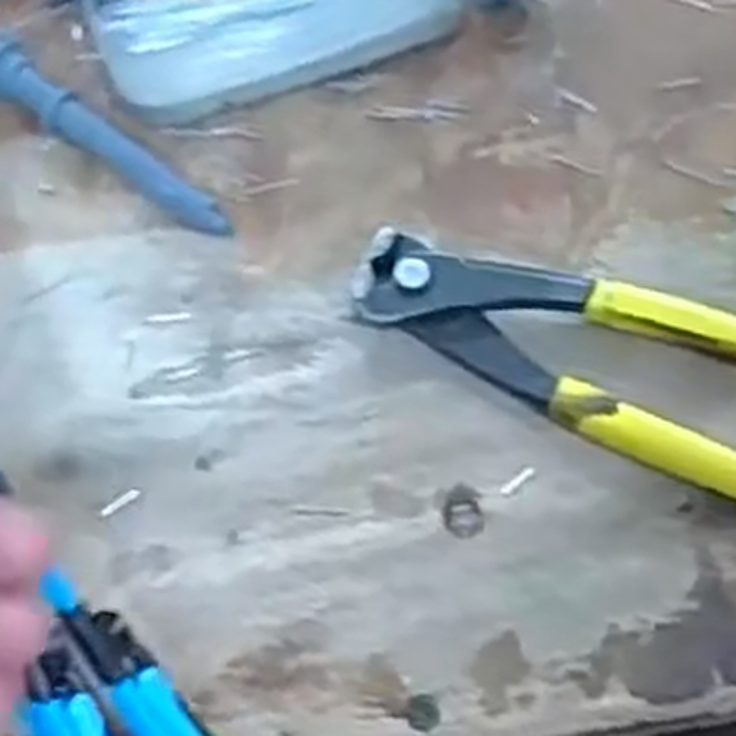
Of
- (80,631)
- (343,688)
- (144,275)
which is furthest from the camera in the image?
(144,275)

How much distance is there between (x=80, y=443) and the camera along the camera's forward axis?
14.66 inches

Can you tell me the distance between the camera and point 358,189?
410 mm

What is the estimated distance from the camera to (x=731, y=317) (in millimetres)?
376

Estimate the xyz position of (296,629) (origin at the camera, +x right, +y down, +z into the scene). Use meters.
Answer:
(-0.018, 0.064, 0.352)

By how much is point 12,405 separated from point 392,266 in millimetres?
110

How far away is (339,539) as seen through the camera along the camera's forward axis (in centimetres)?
36.4

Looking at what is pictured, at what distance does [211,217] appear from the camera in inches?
15.41

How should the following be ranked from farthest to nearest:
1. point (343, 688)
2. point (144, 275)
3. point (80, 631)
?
point (144, 275) → point (343, 688) → point (80, 631)

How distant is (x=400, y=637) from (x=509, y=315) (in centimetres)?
9.1

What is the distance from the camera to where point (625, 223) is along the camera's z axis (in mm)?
405

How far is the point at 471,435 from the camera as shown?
1.232ft

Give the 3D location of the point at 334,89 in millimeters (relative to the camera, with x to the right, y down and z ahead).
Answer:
(-10, -86, 426)

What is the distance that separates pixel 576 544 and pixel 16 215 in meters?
0.185

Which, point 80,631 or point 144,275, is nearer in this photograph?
point 80,631

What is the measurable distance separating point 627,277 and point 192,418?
0.127m

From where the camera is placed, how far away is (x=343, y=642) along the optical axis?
0.350 metres

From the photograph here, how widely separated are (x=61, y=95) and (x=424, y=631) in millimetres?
188

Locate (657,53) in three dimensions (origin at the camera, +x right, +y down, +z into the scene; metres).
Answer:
(0.092, -0.099, 0.436)

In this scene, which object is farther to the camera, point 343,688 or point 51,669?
point 343,688

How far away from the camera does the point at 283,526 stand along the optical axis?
365 mm

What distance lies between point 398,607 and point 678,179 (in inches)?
6.03

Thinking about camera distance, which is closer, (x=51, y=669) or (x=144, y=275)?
(x=51, y=669)
